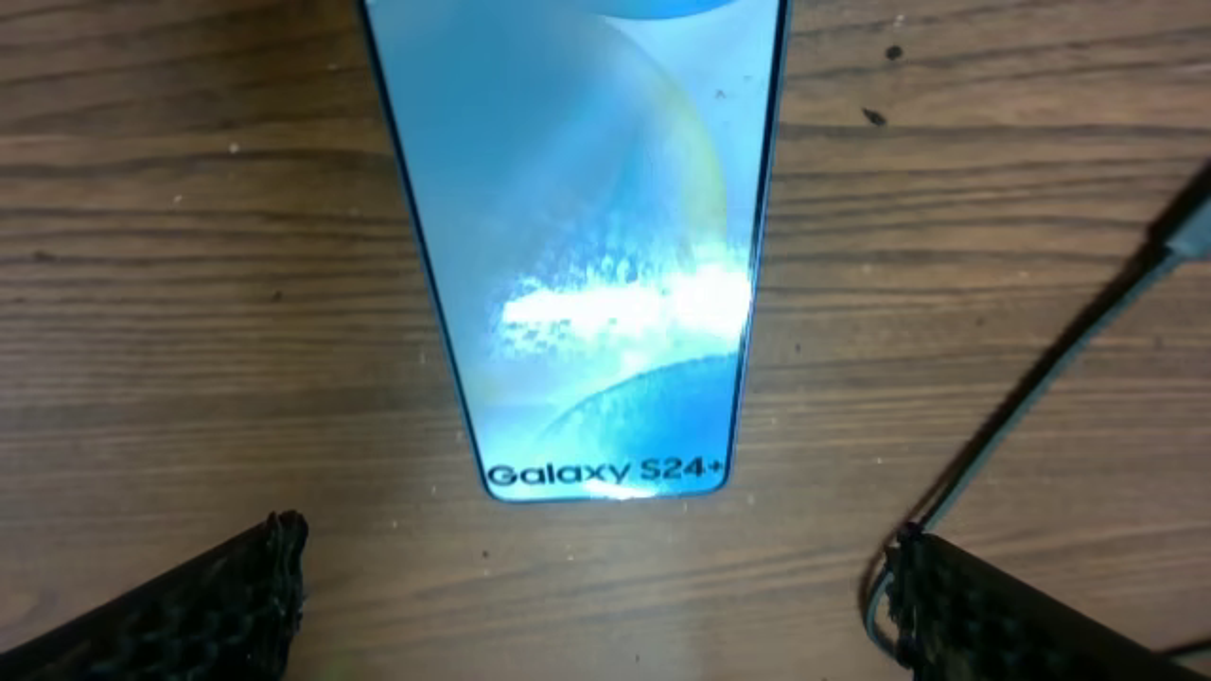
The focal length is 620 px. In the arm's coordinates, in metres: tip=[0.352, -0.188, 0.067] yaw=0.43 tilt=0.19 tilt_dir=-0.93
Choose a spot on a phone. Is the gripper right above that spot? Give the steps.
Phone: at (581, 110)
Going straight down, the gripper lands at: (593, 319)
Gap right in the image ≈ -0.002 m
Gap up in the image ≈ 0.049 m
Image right, in the arm's axes = (cos(yaw), sin(yaw)) = (cos(0.43), sin(0.43)) = (0.909, 0.417)
Image up, in the arm's axes = (-sin(yaw), cos(yaw)) = (-0.417, 0.909)
Move = gap right × image right + gap up × image up = -0.002 × (0.909, 0.417) + 0.049 × (-0.417, 0.909) = (-0.022, 0.044) m
Goal = tip + move = (0.352, -0.188) + (-0.022, 0.044) = (0.330, -0.144) m
Length of the move = √((-0.022)² + 0.044²) = 0.049 m
Lined up (within 0.02 m)? 0.049 ≥ 0.02, so no
